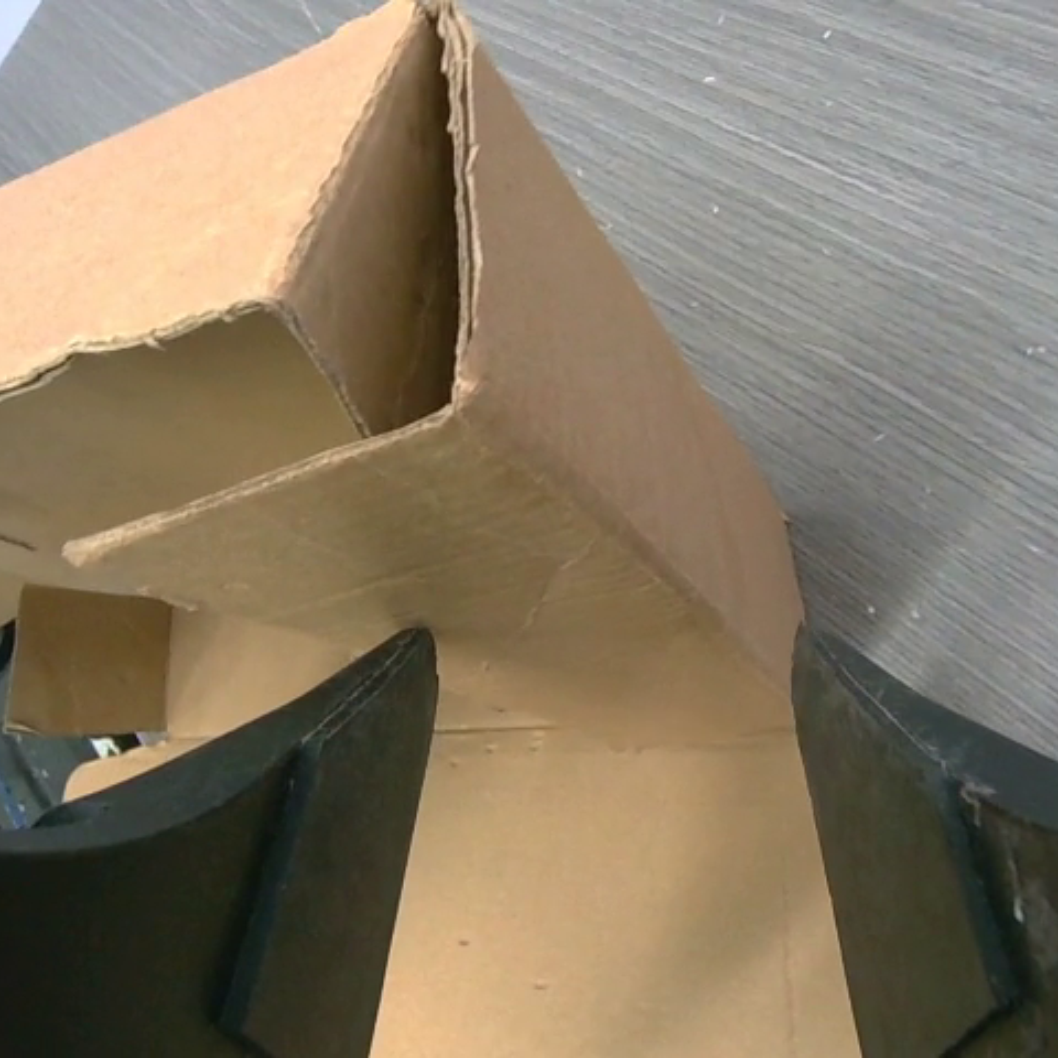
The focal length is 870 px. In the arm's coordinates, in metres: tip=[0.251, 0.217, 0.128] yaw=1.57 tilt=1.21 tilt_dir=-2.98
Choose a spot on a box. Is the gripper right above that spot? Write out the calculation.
Box: at (305, 362)
Where the gripper would land: (608, 643)
Error right in the image ~ -0.001 m
Error up in the image ~ 0.016 m
Image right, in the arm's axes = (cos(yaw), sin(yaw)) = (cos(1.57), sin(1.57)) = (0.001, 1.000)
Image up, in the arm's axes = (-sin(yaw), cos(yaw)) = (-1.000, 0.001)
Move = error right * image right + error up * image up = -0.001 * (0.001, 1.000) + 0.016 * (-1.000, 0.001) = (-0.016, -0.001) m
Goal = tip + move = (0.251, 0.217) + (-0.016, -0.001) = (0.235, 0.216) m
Length of the move = sqrt((-0.016)**2 + (-0.001)**2) = 0.016 m
Lined up (within 0.02 m)? 0.016 < 0.02, so yes
